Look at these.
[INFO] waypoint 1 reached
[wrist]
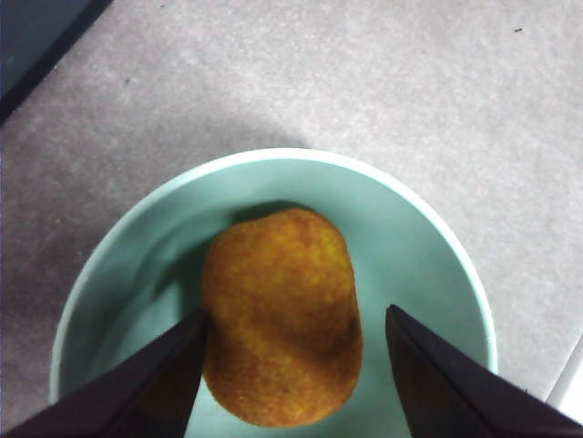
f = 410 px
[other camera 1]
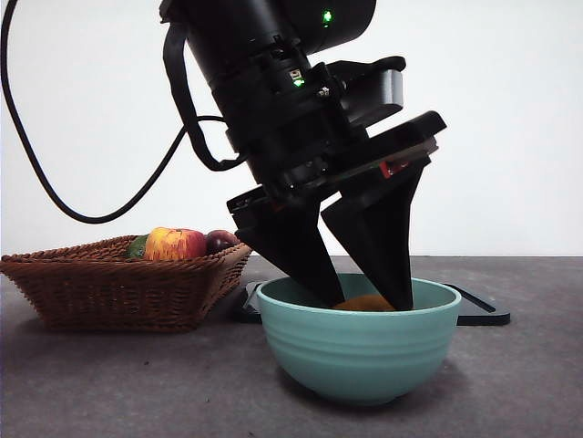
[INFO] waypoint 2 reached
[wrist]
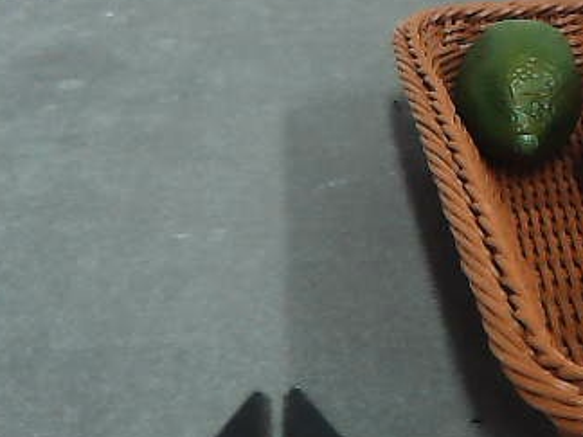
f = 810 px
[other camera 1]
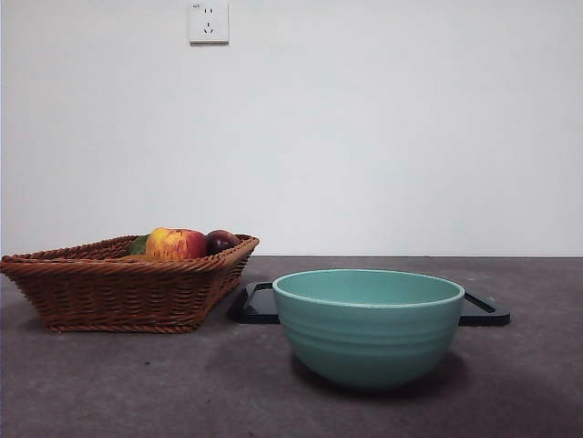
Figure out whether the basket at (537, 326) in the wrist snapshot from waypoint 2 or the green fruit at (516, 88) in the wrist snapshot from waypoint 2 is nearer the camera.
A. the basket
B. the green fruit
A.
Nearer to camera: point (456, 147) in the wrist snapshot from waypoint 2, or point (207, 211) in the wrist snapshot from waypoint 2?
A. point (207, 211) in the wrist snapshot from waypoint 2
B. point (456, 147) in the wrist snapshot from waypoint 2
B.
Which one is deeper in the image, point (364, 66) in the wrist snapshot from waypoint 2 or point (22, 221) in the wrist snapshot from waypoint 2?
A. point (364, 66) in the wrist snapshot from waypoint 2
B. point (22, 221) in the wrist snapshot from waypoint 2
A.
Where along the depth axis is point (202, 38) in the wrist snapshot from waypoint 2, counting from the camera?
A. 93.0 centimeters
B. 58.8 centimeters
B.
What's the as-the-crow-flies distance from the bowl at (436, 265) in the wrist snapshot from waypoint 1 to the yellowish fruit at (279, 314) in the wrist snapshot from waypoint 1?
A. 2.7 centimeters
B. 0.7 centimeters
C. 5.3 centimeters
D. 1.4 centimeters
C.
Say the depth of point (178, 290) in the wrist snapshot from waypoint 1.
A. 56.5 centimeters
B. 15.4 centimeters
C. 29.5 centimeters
B.
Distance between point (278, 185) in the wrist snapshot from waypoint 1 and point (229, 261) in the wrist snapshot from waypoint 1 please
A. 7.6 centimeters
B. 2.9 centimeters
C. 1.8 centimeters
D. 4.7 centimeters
B.
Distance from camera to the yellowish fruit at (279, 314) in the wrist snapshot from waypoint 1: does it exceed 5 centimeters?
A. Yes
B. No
A.
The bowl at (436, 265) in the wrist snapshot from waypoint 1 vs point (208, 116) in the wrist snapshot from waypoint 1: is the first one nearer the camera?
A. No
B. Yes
B.
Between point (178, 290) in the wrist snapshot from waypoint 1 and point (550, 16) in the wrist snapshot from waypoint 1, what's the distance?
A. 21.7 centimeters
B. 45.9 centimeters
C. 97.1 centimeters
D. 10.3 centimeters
A.
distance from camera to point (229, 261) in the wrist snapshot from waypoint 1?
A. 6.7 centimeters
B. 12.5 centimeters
B.
